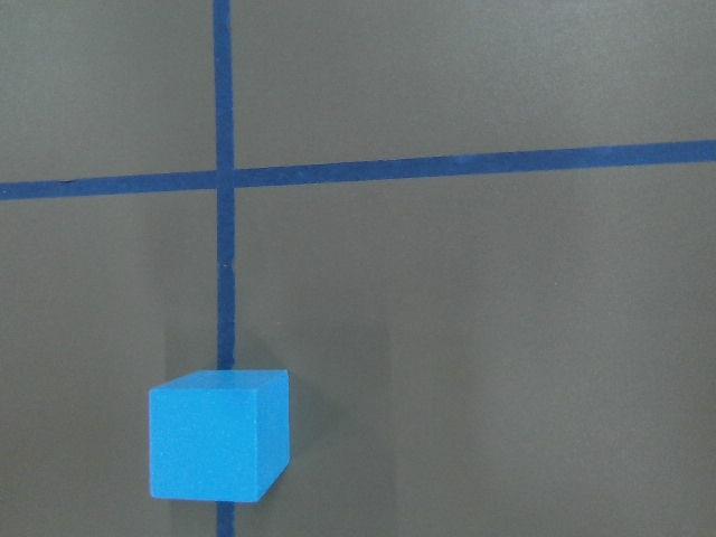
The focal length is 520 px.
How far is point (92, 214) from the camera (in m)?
0.290
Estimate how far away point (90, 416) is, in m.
0.288
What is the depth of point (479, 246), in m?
0.256
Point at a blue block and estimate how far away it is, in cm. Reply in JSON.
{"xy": [217, 422], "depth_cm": 22.3}
